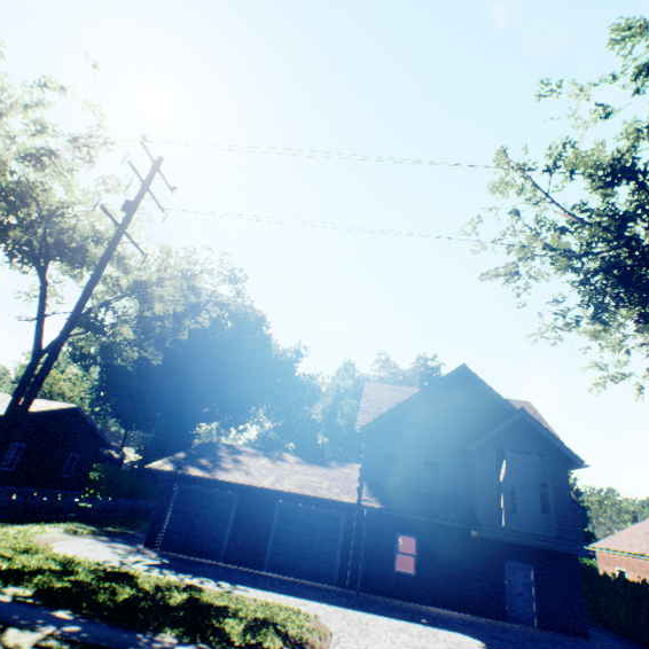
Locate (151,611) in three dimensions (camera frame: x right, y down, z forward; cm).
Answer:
(-450, 755, 1010)

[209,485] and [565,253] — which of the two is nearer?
[565,253]

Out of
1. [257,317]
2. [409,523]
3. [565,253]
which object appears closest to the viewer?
[565,253]

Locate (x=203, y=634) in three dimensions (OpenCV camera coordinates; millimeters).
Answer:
(-2844, 7364, 9098)

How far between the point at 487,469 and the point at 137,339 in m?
19.1

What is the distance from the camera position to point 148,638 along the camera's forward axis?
8399 mm

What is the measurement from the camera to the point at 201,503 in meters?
19.4

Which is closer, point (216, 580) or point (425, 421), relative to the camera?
point (216, 580)

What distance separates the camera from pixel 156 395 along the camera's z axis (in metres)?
40.3

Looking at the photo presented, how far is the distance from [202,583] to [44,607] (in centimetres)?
594

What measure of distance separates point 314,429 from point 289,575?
2484 inches

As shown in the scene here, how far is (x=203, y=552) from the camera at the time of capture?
1842 centimetres

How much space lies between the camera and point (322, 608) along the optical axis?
13.3 meters

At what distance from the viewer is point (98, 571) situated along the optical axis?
42.7ft

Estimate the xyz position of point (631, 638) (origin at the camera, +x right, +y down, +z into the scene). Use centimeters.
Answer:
(1348, 1374, 1603)

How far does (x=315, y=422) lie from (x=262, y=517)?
6208cm

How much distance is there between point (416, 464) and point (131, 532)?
55.8 ft

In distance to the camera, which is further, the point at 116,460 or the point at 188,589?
the point at 116,460

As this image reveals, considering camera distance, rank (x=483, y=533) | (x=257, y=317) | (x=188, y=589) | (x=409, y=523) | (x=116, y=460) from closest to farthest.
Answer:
(x=188, y=589) < (x=483, y=533) < (x=409, y=523) < (x=257, y=317) < (x=116, y=460)

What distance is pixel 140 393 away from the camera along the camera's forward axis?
40.2 metres

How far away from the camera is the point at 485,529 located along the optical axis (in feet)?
53.7

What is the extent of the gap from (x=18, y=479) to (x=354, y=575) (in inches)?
888

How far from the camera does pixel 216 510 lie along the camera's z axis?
19146mm
